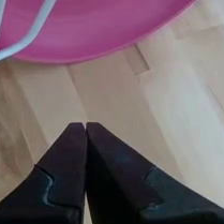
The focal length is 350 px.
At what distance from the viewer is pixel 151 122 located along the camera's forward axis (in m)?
0.247

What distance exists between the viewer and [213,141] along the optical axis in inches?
10.07

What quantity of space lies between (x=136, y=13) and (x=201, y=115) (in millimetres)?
86

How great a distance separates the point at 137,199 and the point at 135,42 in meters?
0.206

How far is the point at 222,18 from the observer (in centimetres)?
28.3

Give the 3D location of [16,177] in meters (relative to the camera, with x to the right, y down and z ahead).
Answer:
(-0.060, 0.041, 0.216)

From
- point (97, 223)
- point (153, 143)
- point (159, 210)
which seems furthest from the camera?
point (153, 143)

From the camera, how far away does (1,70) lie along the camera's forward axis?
0.229 m

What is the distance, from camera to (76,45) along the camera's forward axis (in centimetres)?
22.7

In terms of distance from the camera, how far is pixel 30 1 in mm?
192

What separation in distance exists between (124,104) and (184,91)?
4.6cm

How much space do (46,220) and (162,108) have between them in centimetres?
22.1

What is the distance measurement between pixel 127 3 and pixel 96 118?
0.258ft

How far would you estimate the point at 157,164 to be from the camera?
241 millimetres

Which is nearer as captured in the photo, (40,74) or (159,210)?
(159,210)

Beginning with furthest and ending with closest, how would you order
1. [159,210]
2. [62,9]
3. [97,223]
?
1. [62,9]
2. [97,223]
3. [159,210]

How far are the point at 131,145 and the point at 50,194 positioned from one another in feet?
0.584

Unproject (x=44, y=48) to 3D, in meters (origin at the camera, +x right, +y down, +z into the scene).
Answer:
(-0.043, -0.040, 0.216)

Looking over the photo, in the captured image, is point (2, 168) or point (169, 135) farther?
point (169, 135)

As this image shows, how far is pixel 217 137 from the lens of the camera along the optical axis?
10.11 inches

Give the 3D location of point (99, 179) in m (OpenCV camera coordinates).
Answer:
(-0.003, 0.016, 0.084)

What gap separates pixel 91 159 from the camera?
8.7 cm

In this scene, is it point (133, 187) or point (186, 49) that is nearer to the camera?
point (133, 187)
